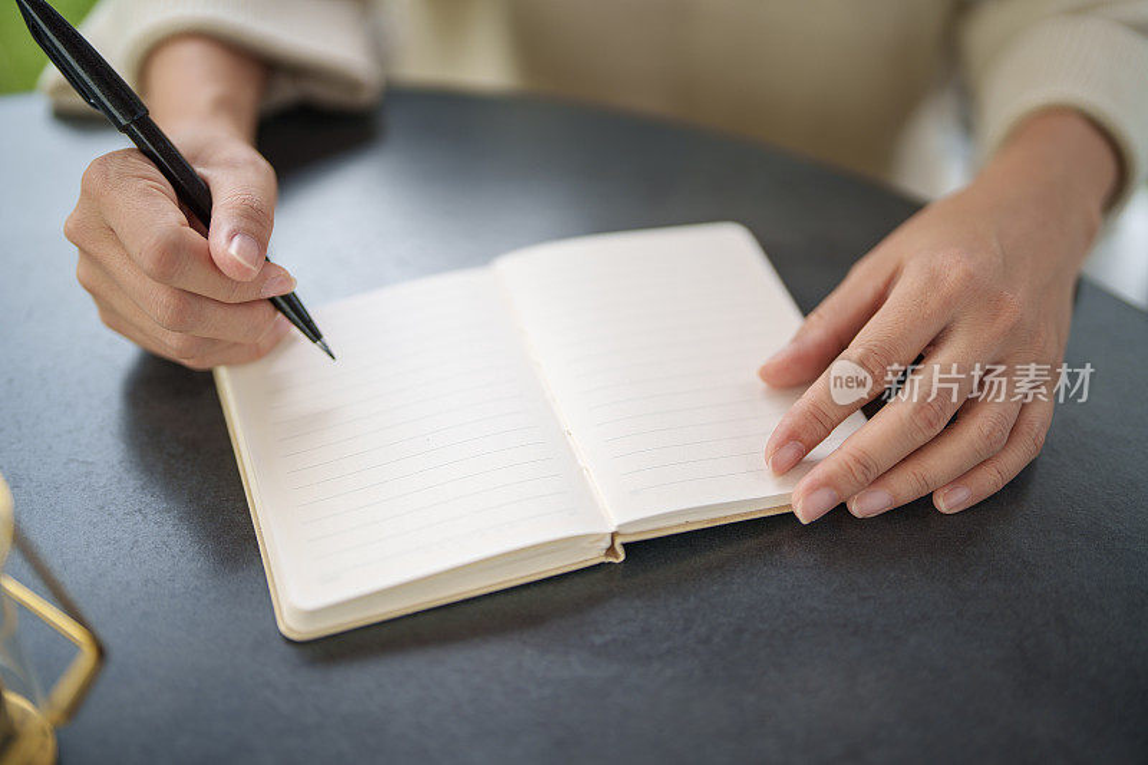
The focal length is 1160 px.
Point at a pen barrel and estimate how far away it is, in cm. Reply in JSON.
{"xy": [172, 167], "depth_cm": 35.9}
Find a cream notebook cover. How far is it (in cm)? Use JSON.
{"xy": [514, 424], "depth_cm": 35.6}
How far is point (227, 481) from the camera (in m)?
0.36
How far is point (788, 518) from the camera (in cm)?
34.5
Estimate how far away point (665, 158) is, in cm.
50.7
